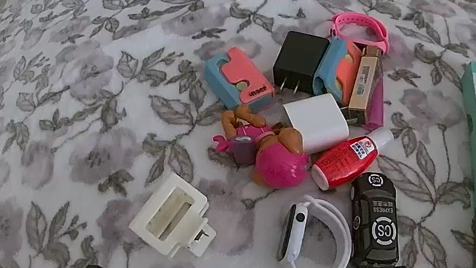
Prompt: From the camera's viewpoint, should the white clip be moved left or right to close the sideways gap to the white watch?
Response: right

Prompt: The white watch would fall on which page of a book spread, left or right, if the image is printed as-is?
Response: right

